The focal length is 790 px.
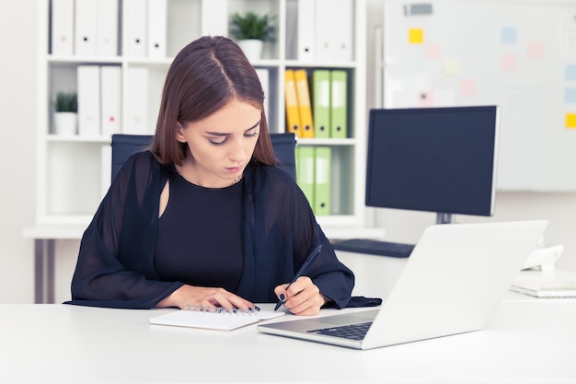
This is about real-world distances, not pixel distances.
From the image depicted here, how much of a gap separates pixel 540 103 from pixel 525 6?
18.4 inches

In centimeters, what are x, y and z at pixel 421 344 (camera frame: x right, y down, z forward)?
(20, 22, 116)

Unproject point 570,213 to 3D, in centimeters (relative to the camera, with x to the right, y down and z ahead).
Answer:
(142, 11, 398)

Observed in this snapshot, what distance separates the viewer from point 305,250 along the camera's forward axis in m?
1.83

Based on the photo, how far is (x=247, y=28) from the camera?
3.45m

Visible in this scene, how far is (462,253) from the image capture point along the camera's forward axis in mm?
1156

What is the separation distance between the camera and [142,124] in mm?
3350

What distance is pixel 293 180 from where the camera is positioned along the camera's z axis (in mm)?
1987

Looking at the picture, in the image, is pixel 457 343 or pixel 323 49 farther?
pixel 323 49

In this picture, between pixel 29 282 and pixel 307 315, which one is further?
pixel 29 282

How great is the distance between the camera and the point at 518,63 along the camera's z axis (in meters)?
3.76

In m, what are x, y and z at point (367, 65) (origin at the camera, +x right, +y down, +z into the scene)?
(0.38, -0.60, 3.78)

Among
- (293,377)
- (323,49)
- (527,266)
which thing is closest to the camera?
(293,377)

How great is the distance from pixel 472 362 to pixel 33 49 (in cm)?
305

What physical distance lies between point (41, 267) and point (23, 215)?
1.01ft

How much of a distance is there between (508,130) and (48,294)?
2281 millimetres

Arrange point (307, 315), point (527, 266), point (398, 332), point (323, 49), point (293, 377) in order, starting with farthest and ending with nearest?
point (323, 49), point (527, 266), point (307, 315), point (398, 332), point (293, 377)

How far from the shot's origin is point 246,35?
3455 millimetres

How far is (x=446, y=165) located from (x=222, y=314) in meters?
1.29

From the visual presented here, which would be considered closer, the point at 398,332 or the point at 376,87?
the point at 398,332

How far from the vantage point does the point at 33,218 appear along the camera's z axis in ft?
11.9

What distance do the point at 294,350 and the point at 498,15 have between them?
119 inches

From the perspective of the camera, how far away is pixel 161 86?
141 inches
